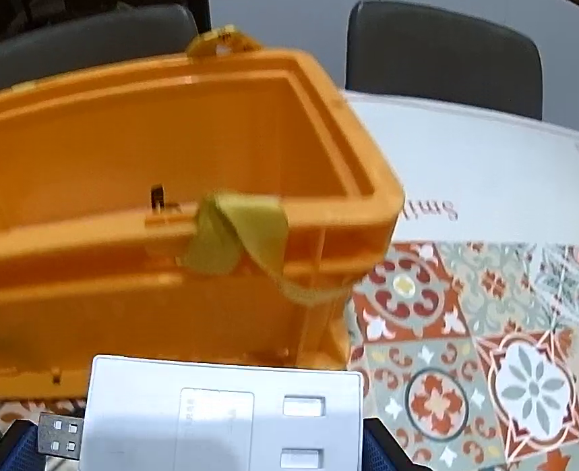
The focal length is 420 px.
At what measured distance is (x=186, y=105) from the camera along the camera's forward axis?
0.30m

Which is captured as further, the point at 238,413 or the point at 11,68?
the point at 11,68

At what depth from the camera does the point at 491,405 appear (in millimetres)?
261

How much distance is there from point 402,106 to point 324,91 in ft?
1.22

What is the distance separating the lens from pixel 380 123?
52.4 cm

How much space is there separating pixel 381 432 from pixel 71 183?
31.6 centimetres

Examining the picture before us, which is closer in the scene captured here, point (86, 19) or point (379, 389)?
point (379, 389)

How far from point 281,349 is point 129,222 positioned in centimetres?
13.8

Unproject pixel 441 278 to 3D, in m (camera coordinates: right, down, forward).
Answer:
(0.132, 0.032, 0.342)

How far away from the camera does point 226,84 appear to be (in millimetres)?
292

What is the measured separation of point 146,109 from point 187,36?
0.35m

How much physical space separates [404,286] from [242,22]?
2.475 ft

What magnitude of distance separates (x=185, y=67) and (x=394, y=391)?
269 mm

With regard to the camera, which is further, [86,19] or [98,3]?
[98,3]

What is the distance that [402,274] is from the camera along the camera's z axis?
0.34m

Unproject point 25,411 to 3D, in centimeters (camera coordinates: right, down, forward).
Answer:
(-17.8, 11.7, 22.3)

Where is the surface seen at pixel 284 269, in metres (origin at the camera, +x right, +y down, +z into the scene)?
(-0.002, 0.014, 0.175)

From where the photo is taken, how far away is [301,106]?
0.872 ft

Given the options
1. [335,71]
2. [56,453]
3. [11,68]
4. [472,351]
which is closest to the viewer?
[56,453]

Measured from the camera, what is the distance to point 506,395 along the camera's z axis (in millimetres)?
267

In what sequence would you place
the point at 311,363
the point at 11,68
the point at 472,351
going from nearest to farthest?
the point at 311,363, the point at 472,351, the point at 11,68

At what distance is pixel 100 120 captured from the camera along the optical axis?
286 mm

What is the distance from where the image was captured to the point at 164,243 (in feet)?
0.50
